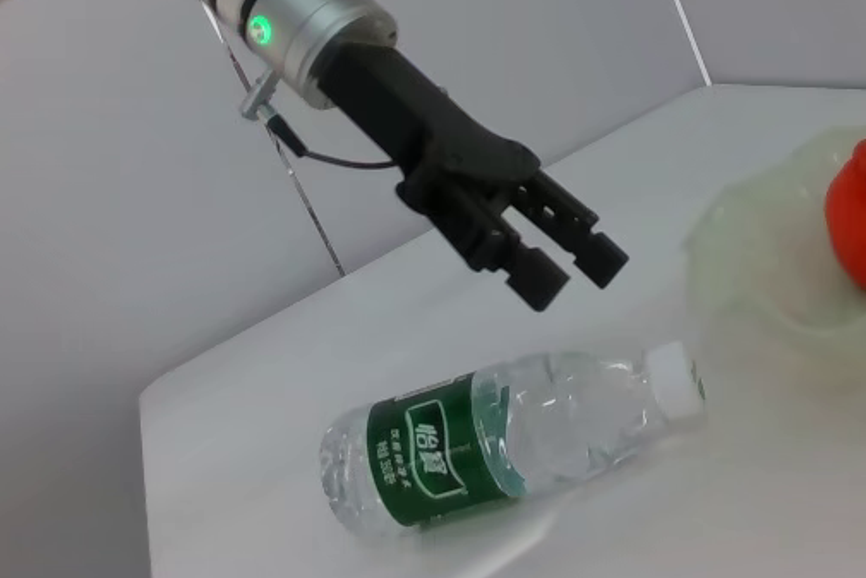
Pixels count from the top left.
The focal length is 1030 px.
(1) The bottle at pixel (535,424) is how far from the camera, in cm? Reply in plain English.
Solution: Seen from the camera, the bottle at pixel (535,424) lies at a depth of 46.2 cm.
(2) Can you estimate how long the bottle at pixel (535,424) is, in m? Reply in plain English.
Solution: The longest side of the bottle at pixel (535,424) is approximately 0.181 m.
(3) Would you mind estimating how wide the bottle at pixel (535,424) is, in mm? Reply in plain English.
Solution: To grasp the bottle at pixel (535,424), the gripper must open about 59 mm.
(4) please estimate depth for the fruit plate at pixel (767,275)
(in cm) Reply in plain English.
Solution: Relative to the camera, the fruit plate at pixel (767,275) sits at a depth of 53.8 cm.
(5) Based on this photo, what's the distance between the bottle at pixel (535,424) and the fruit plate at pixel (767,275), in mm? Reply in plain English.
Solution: The estimated distance from the fruit plate at pixel (767,275) to the bottle at pixel (535,424) is 158 mm.
